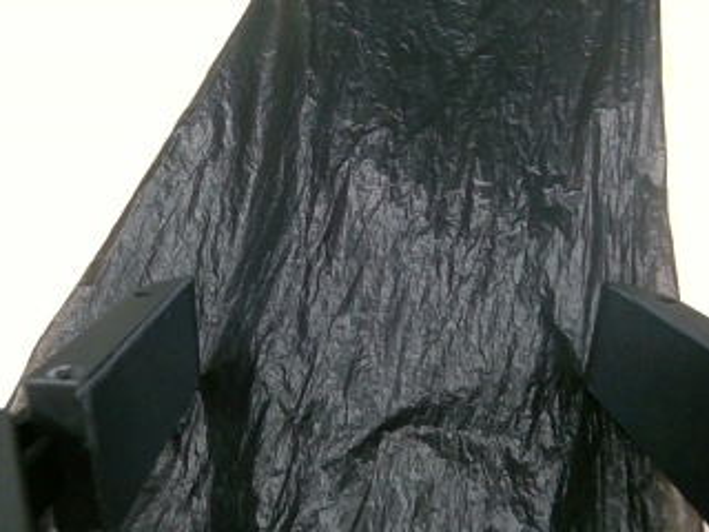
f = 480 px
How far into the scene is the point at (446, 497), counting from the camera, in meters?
0.081 m.
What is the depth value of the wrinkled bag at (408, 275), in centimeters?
9.8 cm.
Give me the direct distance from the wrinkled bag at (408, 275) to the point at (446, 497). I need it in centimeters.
4.1 cm.
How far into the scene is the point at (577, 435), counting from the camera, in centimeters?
8.5 cm.
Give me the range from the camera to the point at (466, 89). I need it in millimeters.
127 mm.
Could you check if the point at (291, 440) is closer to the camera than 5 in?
Yes.
